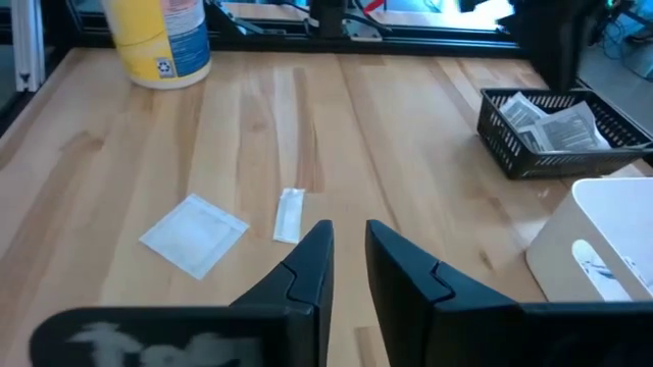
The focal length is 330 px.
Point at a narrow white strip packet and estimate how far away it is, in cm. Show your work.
Pixel: (291, 200)
Edges: (276, 213), (301, 217)
Size in pixels = sqrt((301 - 276)^2 + (217 - 213)^2) = 25 px
True size ≈ 2.3 cm
Depth = focal length * true size / size in pixels = 330 * 2.3 / 25 = 30.4 cm
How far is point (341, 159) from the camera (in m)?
0.35
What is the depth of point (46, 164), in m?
0.31
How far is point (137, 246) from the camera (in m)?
0.26
